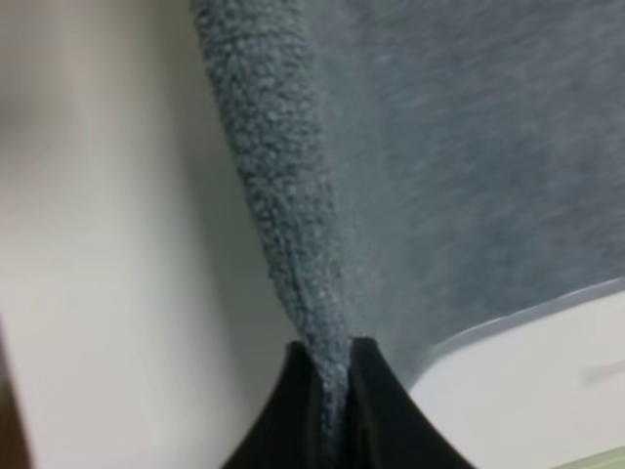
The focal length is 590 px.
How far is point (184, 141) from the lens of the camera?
251mm

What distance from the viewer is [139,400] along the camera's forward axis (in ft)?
0.876

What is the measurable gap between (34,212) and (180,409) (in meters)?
0.106

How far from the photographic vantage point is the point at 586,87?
0.264m

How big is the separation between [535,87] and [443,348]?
125mm

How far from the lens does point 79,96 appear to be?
24.2 cm

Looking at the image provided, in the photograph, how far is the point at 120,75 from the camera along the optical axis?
0.243 m

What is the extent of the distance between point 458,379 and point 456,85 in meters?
0.139

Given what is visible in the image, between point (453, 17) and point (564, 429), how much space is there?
20.9cm

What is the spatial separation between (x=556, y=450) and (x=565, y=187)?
136 millimetres

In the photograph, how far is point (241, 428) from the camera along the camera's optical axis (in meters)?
0.276

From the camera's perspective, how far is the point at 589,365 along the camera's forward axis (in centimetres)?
30.1

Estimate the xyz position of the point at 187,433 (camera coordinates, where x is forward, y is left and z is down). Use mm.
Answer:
(273, 58, 90)

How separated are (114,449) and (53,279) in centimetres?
8.2

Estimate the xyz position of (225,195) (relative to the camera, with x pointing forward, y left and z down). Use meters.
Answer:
(0.258, 0.039, -0.017)

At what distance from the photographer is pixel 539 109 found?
0.860 ft

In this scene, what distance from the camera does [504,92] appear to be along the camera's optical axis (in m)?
0.258

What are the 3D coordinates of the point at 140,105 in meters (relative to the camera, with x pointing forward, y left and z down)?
(0.246, 0.072, -0.054)
